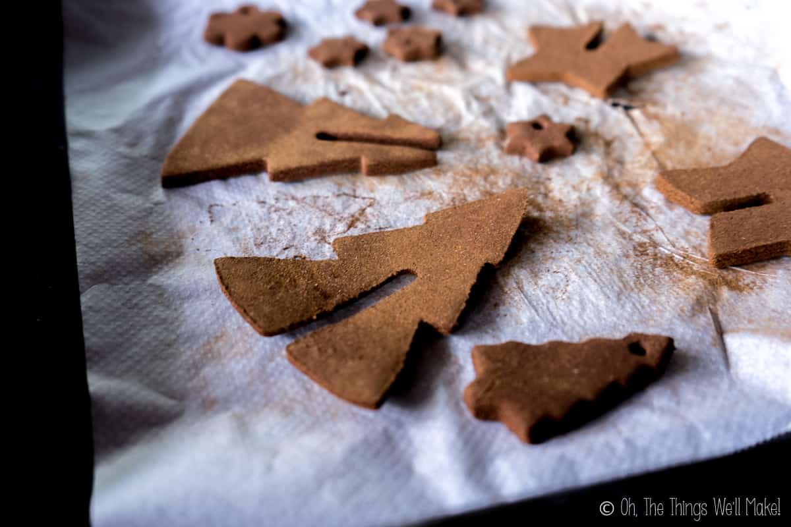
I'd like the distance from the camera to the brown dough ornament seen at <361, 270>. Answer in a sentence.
The brown dough ornament seen at <361, 270> appears at a camera distance of 28.7 centimeters.

